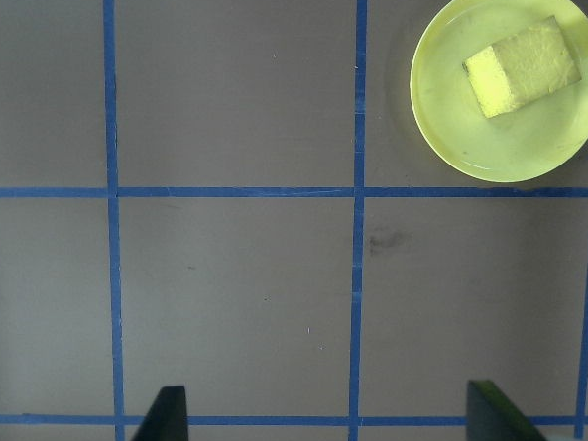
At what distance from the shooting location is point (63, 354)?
1.537ft

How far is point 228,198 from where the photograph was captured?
1.489 ft

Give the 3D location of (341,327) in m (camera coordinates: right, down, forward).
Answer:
(0.049, 0.110, 0.469)

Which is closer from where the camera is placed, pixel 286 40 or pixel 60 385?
pixel 286 40

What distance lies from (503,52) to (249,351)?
0.363m

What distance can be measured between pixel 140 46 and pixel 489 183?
36.5 cm

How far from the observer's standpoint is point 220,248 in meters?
0.459

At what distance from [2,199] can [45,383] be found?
0.634ft

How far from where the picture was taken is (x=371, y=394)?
1.563ft

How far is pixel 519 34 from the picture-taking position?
1.252ft

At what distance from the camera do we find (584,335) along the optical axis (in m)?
0.473

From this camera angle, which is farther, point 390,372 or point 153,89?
point 390,372

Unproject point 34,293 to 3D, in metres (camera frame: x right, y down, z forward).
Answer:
(-0.263, 0.074, 0.462)

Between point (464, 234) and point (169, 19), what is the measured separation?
1.169 ft

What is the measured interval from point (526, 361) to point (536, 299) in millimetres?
66

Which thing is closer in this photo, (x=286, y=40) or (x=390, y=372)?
(x=286, y=40)

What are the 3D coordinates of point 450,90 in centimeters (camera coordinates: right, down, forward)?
(15.1, -12.5, 44.3)

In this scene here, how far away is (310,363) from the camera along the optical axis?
1.549 feet

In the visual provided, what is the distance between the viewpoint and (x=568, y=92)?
0.443 meters

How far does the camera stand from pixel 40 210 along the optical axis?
45.3 centimetres

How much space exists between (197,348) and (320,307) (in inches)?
5.24
